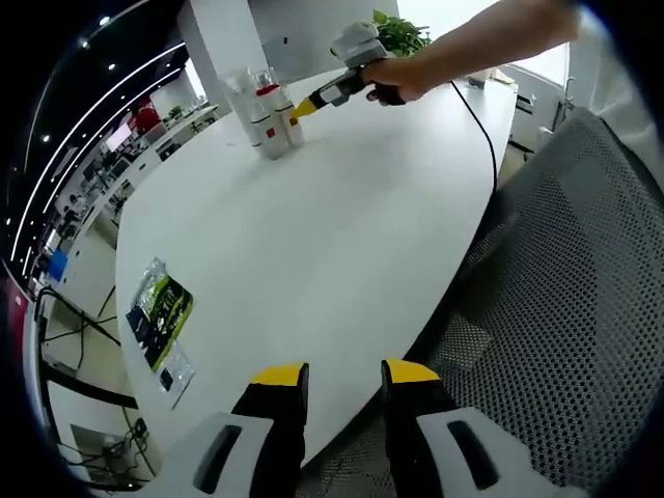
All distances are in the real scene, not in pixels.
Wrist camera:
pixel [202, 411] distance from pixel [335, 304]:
16.9 cm
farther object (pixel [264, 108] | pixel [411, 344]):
pixel [264, 108]
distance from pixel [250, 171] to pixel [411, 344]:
36.1 cm
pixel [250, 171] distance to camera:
33.9 cm
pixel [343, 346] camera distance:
15.9 cm
